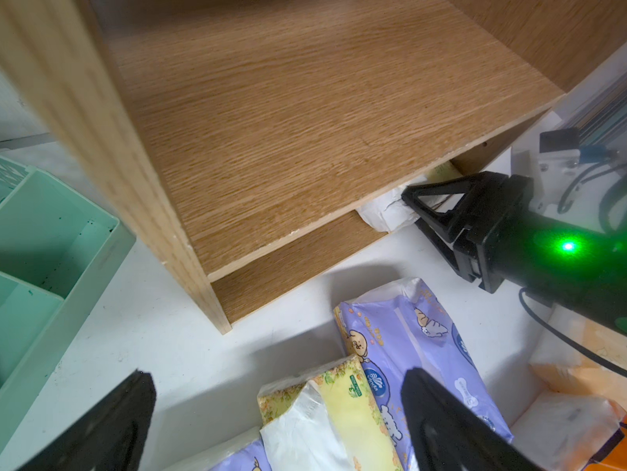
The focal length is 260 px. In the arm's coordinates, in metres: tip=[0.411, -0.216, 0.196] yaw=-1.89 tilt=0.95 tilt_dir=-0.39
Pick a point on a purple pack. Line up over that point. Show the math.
Purple pack: pixel (398, 329)
Going straight down, the gripper lands at: (262, 379)
Error right in the picture ≈ 0.121 m
Error up in the picture ≈ 0.037 m
Picture right, in the arm's axes = (cos(yaw), sin(yaw)) = (cos(-1.89), sin(-1.89)) = (-0.314, -0.949)
Picture up, in the arm's axes = (-sin(yaw), cos(yaw)) = (0.949, -0.314)
Move = error right × picture right + error up × picture up = 0.121 × (-0.314, -0.949) + 0.037 × (0.949, -0.314) = (-0.003, -0.126) m
New position = tip + move = (0.411, -0.216) + (-0.003, -0.126) = (0.408, -0.342) m
Distance to move = √((-0.003)² + (-0.126)²) = 0.126 m
Lined up before moving (within 0.02 m)? 0.126 ≥ 0.02, so no
